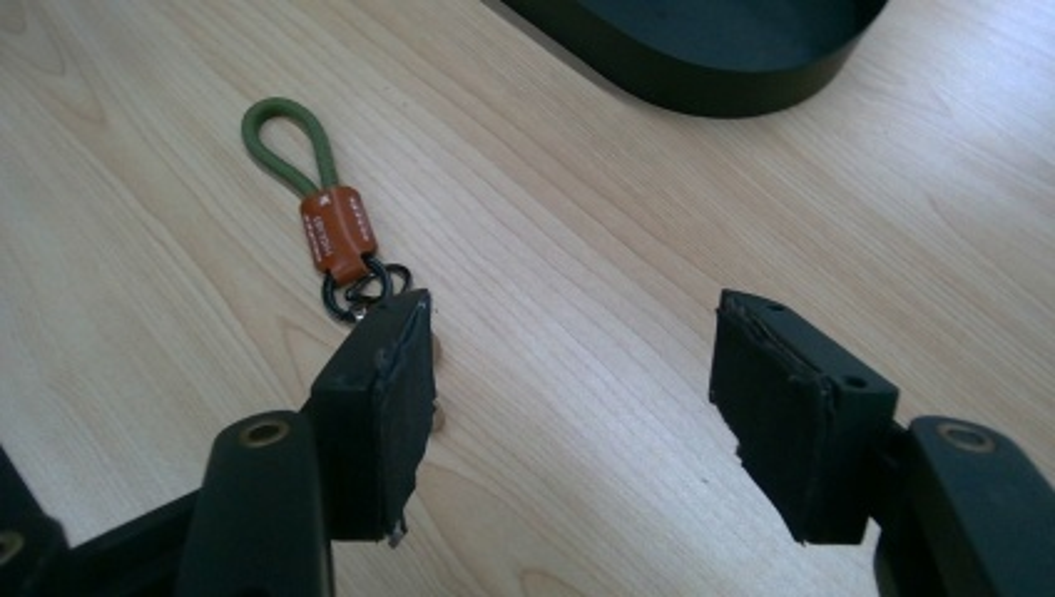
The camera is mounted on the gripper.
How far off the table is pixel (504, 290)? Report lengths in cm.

0.0 cm

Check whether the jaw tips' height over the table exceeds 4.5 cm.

yep

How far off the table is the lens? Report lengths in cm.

20.2 cm

